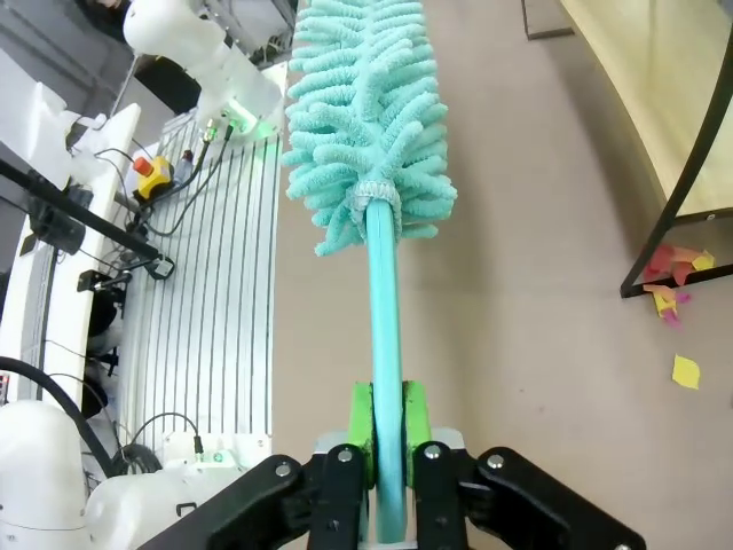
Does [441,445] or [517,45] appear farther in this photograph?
[517,45]

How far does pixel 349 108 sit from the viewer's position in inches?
6.55

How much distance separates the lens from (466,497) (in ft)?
0.305

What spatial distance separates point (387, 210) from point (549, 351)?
27.3 cm

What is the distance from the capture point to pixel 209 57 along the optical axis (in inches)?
26.28

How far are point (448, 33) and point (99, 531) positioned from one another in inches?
30.14

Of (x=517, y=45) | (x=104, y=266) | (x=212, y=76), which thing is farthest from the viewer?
(x=104, y=266)

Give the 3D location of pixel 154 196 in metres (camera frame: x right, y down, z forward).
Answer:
(-0.503, -0.226, 0.957)

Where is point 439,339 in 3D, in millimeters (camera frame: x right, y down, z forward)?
(85, 53, 409)

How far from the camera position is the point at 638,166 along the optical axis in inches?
13.88

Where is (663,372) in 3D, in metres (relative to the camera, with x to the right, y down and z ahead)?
(0.272, 0.076, 0.291)

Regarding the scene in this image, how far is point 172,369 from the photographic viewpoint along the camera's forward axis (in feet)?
2.512

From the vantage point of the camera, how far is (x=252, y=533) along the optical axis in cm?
8.3

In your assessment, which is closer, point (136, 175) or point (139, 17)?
point (139, 17)

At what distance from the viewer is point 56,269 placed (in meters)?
0.918

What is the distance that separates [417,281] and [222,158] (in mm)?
648

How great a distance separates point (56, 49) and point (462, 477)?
395.6 cm

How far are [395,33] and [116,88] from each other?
4.022 m

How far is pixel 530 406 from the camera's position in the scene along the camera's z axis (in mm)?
345

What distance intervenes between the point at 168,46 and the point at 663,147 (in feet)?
2.356

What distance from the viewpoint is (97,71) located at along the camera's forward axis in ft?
9.435

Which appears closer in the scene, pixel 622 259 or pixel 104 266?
pixel 622 259

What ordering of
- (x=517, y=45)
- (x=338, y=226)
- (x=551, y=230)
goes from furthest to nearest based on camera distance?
1. (x=517, y=45)
2. (x=551, y=230)
3. (x=338, y=226)
